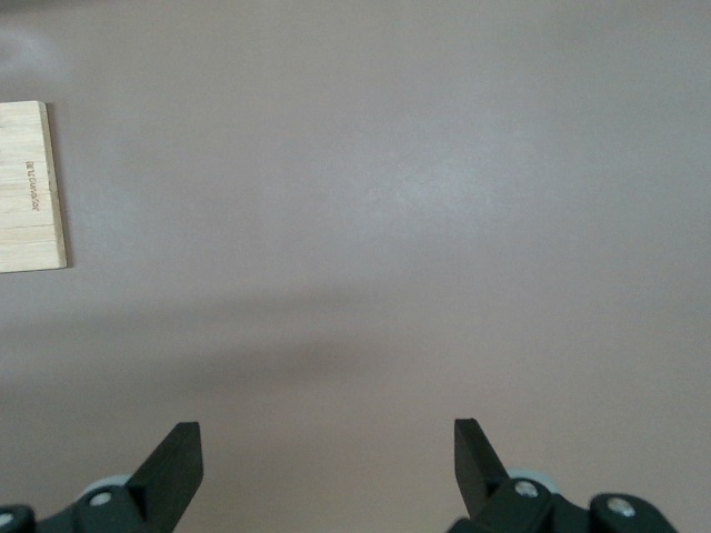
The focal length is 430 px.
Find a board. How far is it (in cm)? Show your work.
Position in the image: (30, 219)
Endpoints: (33, 101), (33, 270)
Span in the image = 270 - 101 = 169 px
Physical span ≈ 23.9 cm
Distance = focal length × physical span / span in the image = 430 × 23.9 / 169 = 60.8 cm
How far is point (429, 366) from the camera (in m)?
0.636
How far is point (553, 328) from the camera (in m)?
0.627
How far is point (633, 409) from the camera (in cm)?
63.5
